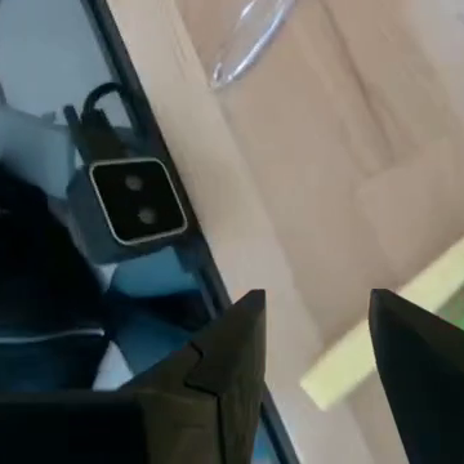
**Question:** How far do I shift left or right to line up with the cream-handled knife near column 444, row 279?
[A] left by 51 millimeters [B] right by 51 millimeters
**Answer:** B

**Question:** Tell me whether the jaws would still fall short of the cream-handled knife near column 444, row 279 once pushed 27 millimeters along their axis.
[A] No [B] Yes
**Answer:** B

